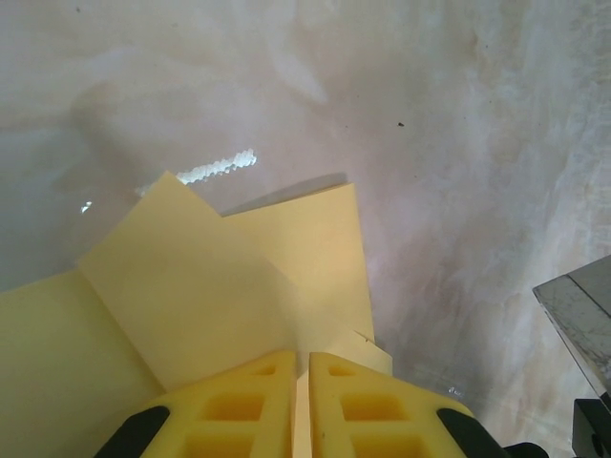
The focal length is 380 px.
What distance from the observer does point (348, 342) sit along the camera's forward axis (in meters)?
0.110

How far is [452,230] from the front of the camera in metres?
0.141

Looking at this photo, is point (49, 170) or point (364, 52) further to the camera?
point (364, 52)

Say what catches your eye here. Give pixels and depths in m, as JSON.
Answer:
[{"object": "paper", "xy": [320, 248], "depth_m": 0.100}, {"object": "pale marbled table", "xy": [458, 143], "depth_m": 0.139}]

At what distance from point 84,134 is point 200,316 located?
0.041 meters

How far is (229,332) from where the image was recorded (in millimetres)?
85

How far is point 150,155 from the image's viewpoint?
71 millimetres

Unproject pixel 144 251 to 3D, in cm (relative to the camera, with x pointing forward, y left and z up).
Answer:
(7.1, 3.0, -0.4)

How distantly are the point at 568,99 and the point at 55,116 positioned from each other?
9.83 inches

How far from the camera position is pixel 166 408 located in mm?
64

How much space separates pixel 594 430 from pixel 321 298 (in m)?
0.097

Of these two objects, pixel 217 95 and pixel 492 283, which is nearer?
pixel 217 95

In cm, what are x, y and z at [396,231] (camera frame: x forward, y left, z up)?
(12.0, -3.1, 0.0)

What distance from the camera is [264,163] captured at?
87 mm

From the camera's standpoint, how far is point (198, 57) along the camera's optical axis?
0.075m

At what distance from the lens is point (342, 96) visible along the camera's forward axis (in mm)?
100

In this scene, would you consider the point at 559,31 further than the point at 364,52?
Yes

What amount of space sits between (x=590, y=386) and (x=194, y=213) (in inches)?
13.73
